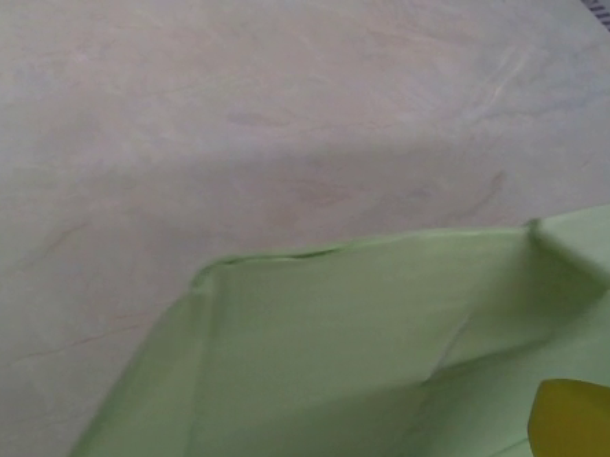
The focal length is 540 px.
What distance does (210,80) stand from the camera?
36.0cm

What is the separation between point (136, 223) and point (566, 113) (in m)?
0.363

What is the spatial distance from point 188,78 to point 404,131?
15.5cm

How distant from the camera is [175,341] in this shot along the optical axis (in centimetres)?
6.7

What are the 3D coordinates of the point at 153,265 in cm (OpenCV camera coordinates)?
(-7.8, 1.9, 27.3)

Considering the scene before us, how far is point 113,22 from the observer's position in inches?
14.37

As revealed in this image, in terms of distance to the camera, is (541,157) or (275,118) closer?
(275,118)

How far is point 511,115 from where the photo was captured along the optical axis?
1.427ft

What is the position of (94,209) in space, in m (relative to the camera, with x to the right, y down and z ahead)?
(-0.113, -0.010, 0.280)

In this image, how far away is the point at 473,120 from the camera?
417 mm

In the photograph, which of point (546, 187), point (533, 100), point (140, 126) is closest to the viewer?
point (140, 126)

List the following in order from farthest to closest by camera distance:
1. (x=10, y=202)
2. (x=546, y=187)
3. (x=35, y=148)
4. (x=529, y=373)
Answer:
1. (x=546, y=187)
2. (x=35, y=148)
3. (x=10, y=202)
4. (x=529, y=373)

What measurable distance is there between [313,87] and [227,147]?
93mm

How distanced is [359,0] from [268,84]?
0.153m

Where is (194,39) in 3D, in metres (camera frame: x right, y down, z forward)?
(-0.080, -0.137, 0.379)

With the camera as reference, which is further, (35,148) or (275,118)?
(275,118)

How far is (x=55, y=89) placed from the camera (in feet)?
1.040

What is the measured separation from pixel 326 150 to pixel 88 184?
0.496 ft

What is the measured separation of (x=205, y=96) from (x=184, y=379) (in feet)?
0.986

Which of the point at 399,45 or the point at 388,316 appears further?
the point at 399,45

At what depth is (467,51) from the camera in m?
0.470

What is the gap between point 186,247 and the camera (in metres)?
0.284

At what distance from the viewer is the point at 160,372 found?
0.228 feet
